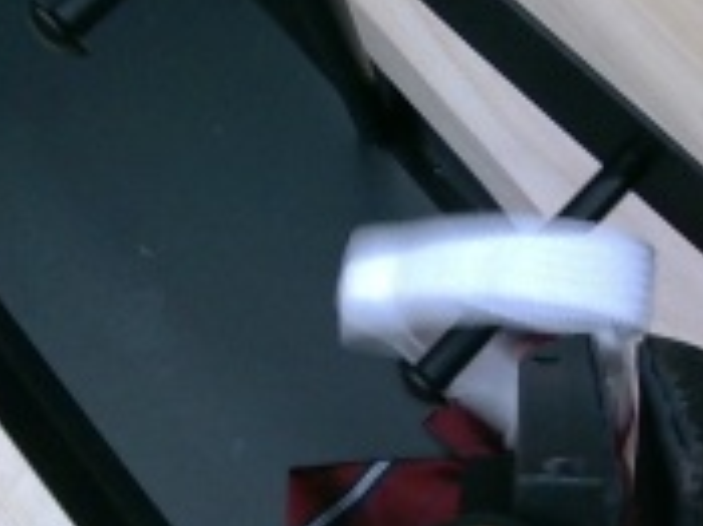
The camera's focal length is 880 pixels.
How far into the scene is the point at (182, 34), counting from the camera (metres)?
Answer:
0.331
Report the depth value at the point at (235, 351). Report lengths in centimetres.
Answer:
30.0
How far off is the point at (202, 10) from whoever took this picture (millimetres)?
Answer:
332
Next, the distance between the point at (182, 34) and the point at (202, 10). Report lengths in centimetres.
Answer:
1.1
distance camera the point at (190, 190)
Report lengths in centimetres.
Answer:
31.6
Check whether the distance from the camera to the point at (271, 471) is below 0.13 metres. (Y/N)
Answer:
N
